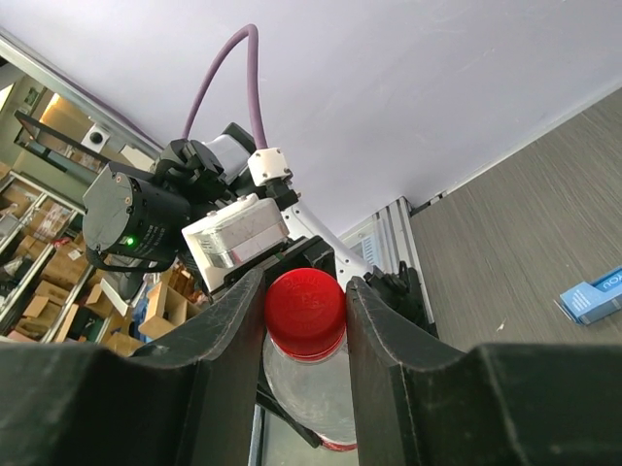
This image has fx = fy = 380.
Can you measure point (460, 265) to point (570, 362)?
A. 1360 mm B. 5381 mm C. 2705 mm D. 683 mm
D. 683 mm
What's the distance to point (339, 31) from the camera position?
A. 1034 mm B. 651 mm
B. 651 mm
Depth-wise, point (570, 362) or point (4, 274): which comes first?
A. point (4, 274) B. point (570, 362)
B. point (570, 362)
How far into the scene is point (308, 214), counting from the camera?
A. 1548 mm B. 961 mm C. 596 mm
C. 596 mm
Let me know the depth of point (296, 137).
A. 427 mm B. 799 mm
B. 799 mm
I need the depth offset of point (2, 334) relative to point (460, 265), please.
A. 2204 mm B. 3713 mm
A. 2204 mm
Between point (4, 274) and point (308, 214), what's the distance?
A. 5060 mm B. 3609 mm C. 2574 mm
B. 3609 mm
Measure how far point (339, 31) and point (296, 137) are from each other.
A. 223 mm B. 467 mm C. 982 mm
A. 223 mm
